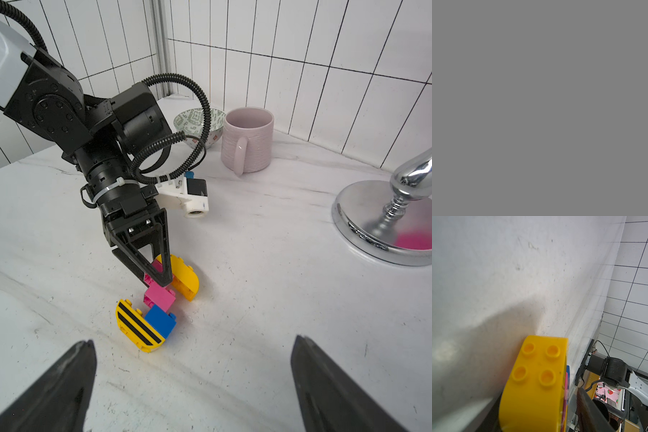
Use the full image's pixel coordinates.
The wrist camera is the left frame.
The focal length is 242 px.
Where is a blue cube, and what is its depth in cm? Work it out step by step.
Position in the image: (160, 319)
Opposite edges: (149, 310), (172, 329)
Span in the image = sqrt((172 - 149)**2 + (329 - 310)**2) = 30 px
Actual span ~ 3.2 cm
Depth = focal length * actual span / span in the image = 242 * 3.2 / 30 = 25.8 cm
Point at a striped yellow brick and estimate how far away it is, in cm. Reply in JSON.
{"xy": [136, 331], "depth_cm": 26.0}
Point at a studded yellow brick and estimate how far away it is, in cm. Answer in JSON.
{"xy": [183, 278], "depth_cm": 30.4}
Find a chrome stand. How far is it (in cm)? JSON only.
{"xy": [394, 224], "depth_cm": 34.3}
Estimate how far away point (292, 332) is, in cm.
27.8
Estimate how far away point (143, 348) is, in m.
0.27
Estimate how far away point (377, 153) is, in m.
0.47
